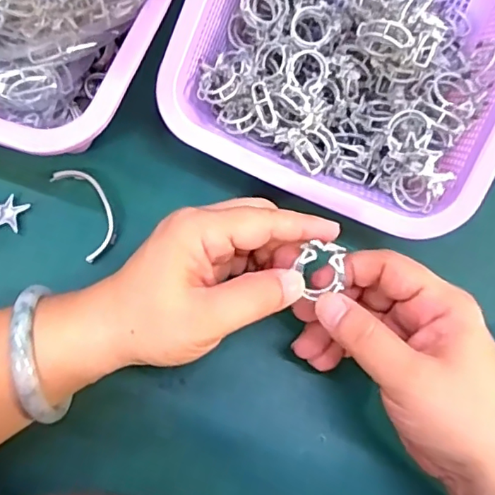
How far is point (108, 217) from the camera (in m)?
0.342
